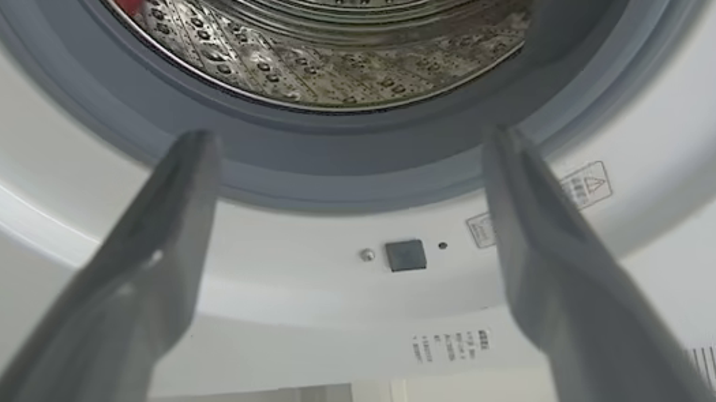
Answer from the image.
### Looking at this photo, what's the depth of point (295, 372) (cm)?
46.2cm

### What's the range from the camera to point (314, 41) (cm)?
71.9cm

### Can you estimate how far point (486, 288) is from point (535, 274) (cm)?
33.6cm

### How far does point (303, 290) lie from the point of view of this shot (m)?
0.429m

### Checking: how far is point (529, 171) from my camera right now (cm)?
9.5cm

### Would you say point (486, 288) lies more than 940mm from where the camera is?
no

